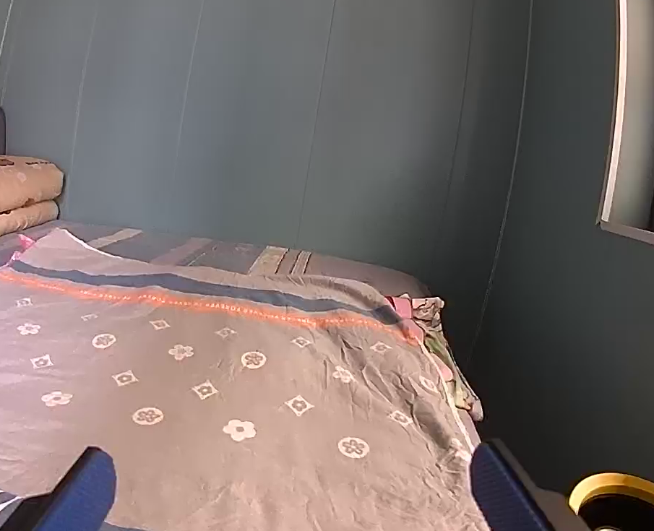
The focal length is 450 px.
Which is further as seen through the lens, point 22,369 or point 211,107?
point 211,107

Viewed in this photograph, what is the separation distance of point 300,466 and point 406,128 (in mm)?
1578

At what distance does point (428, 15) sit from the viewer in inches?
66.86

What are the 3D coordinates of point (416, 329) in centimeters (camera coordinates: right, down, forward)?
(21.5, 14.8, 104.1)

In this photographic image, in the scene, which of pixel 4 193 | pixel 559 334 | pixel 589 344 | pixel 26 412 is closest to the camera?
pixel 26 412

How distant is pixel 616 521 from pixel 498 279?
1.421 meters

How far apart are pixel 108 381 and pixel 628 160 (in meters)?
1.294

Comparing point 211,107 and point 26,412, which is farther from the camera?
point 211,107

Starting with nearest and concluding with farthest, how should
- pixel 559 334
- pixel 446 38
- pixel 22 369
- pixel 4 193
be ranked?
pixel 22 369, pixel 559 334, pixel 4 193, pixel 446 38

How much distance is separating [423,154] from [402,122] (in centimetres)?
16.4

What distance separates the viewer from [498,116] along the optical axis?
5.764ft

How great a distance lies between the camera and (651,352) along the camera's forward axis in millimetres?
703

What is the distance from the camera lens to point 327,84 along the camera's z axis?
180.0 centimetres

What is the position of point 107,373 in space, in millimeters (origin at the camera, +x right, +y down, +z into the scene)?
(-355, 169, 641)

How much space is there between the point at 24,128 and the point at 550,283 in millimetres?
2553

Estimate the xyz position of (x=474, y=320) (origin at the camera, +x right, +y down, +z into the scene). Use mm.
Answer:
(669, 234, 1926)

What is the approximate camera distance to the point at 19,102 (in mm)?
1911

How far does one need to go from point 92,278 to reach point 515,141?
1.700 m

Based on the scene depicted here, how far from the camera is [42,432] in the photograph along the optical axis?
46.2 centimetres

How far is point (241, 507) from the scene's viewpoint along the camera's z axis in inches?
16.65

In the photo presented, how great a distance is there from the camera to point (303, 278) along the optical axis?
1.187 metres

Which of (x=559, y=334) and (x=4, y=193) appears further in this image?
(x=4, y=193)

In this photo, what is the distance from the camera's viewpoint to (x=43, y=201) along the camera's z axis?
5.899ft
